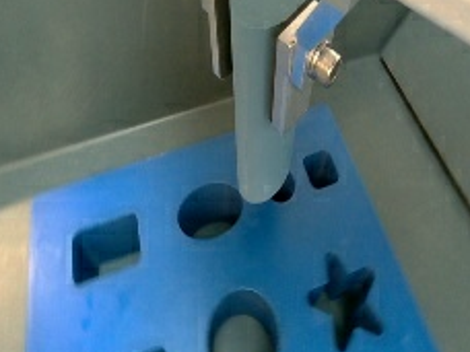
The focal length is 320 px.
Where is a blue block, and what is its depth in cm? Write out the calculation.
Pixel: (97, 326)
Edges: (31, 261), (394, 261)
Apparent span = 394 - 31 = 363 px
Real span ~ 23.5 cm
Depth = focal length * real span / apparent span = 320 * 23.5 / 363 = 20.7 cm
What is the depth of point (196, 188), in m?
0.230
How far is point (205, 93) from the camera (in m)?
0.322
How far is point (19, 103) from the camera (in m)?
0.268
